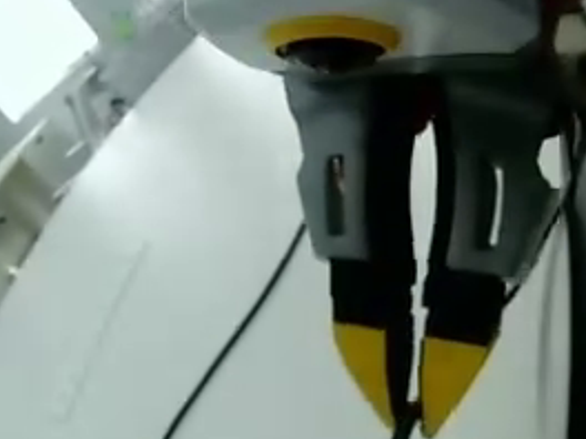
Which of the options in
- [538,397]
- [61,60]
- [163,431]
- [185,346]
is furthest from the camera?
[61,60]

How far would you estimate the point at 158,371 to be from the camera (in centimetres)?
47.7

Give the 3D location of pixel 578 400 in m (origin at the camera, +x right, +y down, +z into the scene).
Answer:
(0.187, 0.117, 0.252)

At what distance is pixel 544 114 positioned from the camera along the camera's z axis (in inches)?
4.20

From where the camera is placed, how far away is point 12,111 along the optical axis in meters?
3.397

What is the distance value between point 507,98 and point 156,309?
1.700 feet

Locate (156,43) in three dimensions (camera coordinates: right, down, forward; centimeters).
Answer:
(-49.9, -62.9, 154.1)

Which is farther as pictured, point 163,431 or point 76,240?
point 76,240

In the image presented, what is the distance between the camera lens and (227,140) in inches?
30.56

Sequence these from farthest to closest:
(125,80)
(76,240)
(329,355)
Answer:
1. (125,80)
2. (76,240)
3. (329,355)

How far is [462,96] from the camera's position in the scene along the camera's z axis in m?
0.117

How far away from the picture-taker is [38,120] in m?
3.328

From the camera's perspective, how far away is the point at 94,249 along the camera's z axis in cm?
80.6

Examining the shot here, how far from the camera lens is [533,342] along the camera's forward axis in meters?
0.279

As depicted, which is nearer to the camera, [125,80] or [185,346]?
[185,346]

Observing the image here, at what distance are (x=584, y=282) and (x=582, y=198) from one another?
7.0 cm

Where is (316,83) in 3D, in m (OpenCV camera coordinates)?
(0.006, -0.043, 0.144)

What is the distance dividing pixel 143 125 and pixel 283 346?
933mm

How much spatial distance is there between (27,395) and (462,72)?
2.519ft

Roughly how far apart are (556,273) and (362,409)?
0.576 feet

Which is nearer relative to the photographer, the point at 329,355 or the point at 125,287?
the point at 329,355

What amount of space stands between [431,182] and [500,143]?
1.100 ft

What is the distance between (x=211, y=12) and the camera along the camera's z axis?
0.082m
